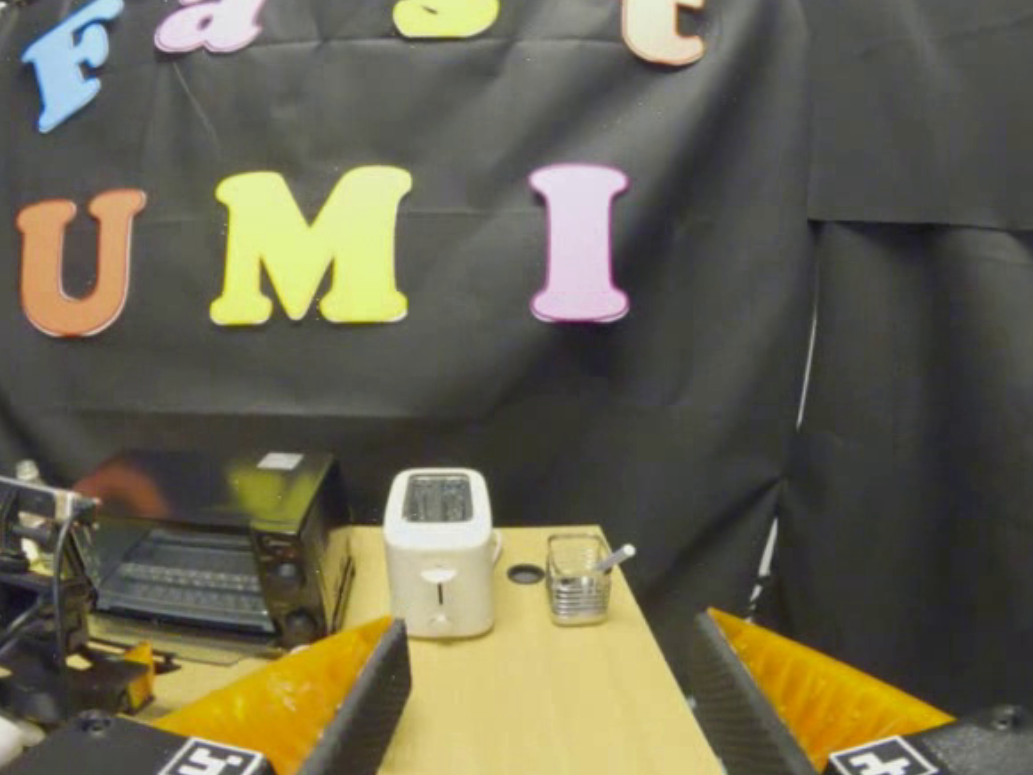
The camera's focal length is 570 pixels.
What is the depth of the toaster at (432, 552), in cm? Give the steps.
Real size ~ 12.7 cm
Opposite edges: (386, 552), (498, 552)
Apparent size = 498 - 386 = 112 px
Depth = focal length * real size / apparent size = 570 * 12.7 / 112 = 64.6 cm
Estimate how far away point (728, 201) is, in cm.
93.8
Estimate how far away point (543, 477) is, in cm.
103.9
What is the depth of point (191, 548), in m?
0.65
